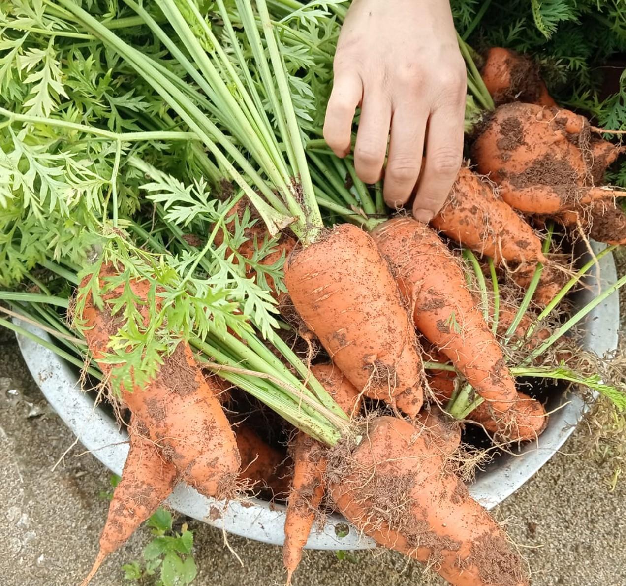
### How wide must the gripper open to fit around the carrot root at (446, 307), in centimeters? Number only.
4.2

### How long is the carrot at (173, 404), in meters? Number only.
0.155

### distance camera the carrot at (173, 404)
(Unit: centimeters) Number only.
53.8

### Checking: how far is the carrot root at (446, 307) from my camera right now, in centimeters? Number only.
57.1

